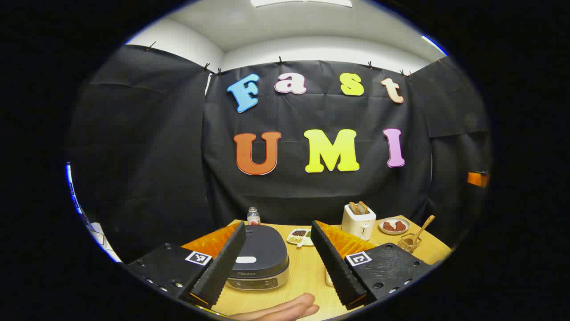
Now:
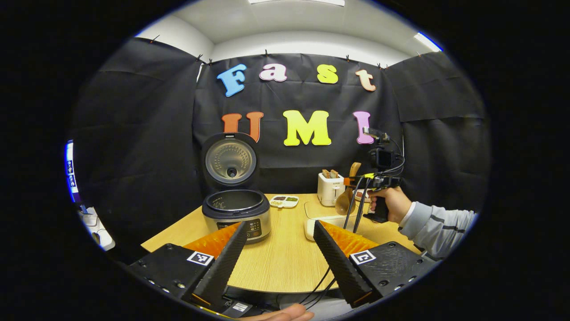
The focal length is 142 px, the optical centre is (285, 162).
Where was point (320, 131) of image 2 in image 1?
[347, 154]
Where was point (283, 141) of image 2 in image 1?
[305, 167]
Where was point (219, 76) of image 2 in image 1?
[229, 89]
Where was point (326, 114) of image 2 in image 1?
[353, 133]
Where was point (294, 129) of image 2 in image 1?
[317, 152]
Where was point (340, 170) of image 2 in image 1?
[369, 200]
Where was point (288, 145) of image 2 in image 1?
[311, 172]
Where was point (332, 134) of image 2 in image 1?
[360, 157]
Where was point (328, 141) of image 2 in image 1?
[356, 166]
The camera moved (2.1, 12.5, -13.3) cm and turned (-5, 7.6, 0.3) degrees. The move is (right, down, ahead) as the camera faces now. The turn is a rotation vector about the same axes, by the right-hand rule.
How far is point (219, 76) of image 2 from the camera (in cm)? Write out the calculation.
Match in image 1: (229, 89)
Lens distortion: too large to triangulate
Estimated depth ≈ 92.9 cm
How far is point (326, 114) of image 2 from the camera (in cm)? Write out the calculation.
Match in image 1: (353, 133)
Lens distortion: too large to triangulate
Estimated depth ≈ 100.0 cm
